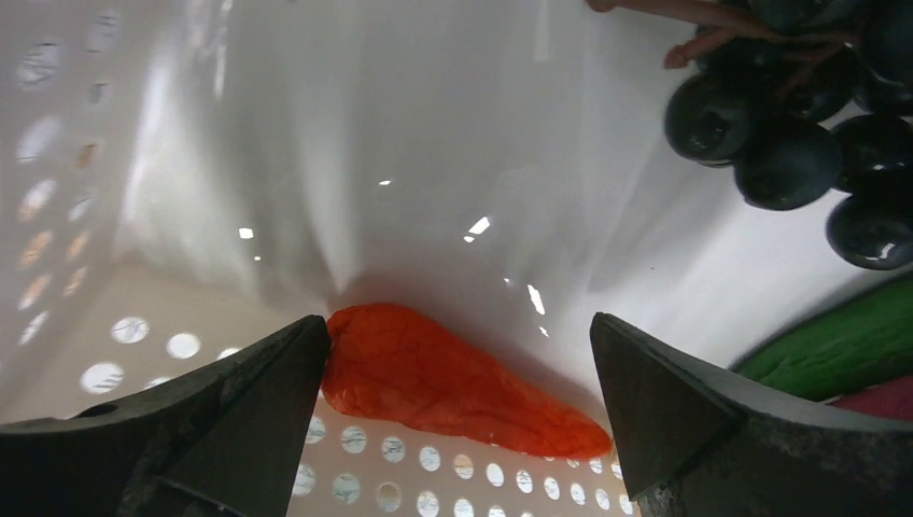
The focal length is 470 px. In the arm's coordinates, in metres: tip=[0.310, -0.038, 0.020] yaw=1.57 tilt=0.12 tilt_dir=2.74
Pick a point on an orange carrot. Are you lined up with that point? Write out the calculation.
Orange carrot: pixel (407, 376)
Spot straight below the gripper: (456, 291)
Gap right in the image ≈ -0.016 m
Gap up in the image ≈ -0.007 m
Image right, in the arm's axes = (cos(yaw), sin(yaw)) = (cos(1.57), sin(1.57)) = (0.001, 1.000)
Image up, in the arm's axes = (-sin(yaw), cos(yaw)) = (-1.000, 0.001)
Move = gap right × image right + gap up × image up = -0.016 × (0.001, 1.000) + (-0.007) × (-1.000, 0.001) = (0.007, -0.016) m
New position = tip + move = (0.310, -0.038) + (0.007, -0.016) = (0.317, -0.054) m
Length of the move = √(0.007² + (-0.016)²) = 0.017 m
Lined up (within 0.02 m)? 0.017 < 0.02, so yes
